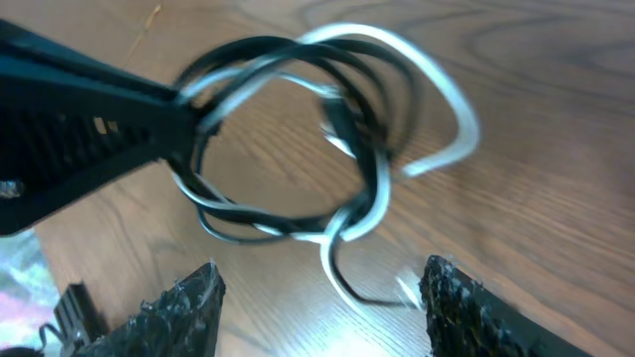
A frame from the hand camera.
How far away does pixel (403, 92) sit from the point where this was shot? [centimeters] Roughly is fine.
Roughly 39 centimeters.

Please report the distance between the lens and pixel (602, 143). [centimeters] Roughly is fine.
It's roughly 28 centimeters from the lens.

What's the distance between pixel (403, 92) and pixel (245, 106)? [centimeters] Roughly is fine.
I'd say 27 centimeters.

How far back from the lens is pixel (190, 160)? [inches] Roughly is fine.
Roughly 5 inches from the viewpoint.

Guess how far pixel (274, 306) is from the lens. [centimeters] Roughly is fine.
Its depth is about 39 centimeters.

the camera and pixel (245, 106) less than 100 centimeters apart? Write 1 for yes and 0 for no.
1

